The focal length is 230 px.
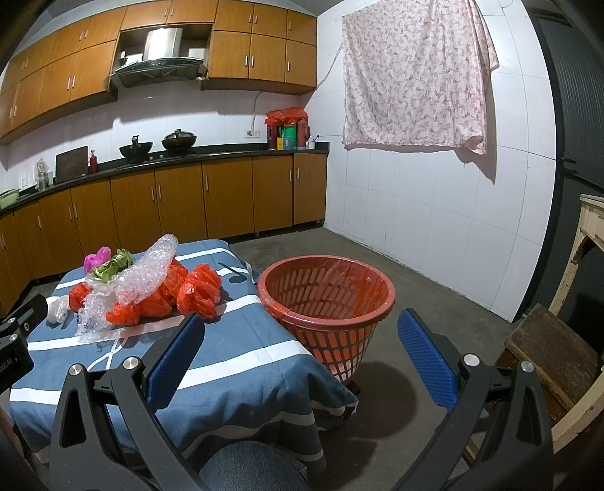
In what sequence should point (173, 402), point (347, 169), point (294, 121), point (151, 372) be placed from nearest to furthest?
point (151, 372)
point (173, 402)
point (347, 169)
point (294, 121)

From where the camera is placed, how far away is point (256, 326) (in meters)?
0.34

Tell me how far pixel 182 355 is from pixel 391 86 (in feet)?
5.91

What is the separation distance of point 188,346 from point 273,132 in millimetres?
2441

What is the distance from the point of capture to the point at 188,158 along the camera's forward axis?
1.51 metres

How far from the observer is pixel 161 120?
167.5 centimetres

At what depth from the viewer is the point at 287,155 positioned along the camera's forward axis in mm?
1916

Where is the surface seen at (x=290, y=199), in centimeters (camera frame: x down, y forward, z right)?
(-43.0, 208.2, -10.9)

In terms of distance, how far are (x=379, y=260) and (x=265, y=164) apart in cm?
120.7

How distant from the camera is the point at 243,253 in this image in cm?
179.7

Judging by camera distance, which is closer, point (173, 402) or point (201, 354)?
point (173, 402)

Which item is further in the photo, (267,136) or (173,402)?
(267,136)

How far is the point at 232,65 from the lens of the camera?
1515 mm

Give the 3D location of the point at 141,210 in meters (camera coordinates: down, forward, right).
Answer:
(-0.276, 1.445, -1.211)

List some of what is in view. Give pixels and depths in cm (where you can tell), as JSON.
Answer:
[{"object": "orange basket", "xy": [328, 298], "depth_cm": 61.9}, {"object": "floral sheet", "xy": [415, 76], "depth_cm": 107.2}, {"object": "wooden stool", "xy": [555, 351]}]

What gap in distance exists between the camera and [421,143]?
1237 millimetres

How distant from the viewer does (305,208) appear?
2.20 metres

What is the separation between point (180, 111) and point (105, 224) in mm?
1254
